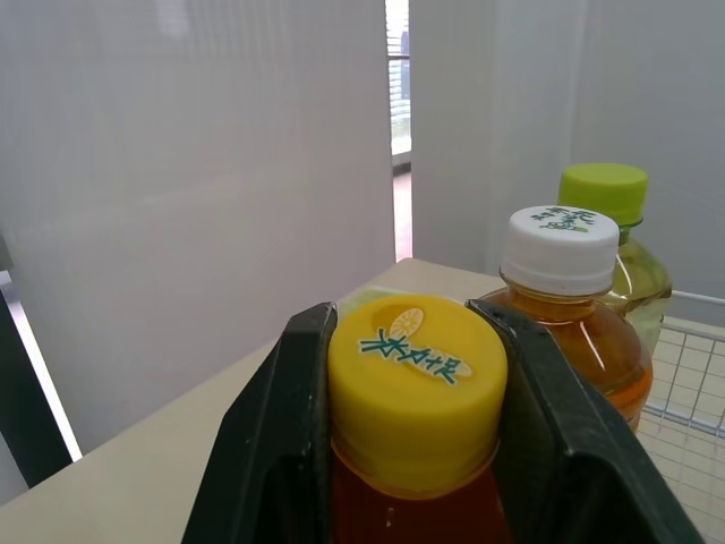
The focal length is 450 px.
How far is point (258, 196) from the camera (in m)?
0.672
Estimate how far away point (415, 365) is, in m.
0.072
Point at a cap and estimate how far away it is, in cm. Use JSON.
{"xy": [416, 365], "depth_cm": 7.2}
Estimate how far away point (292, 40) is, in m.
0.650
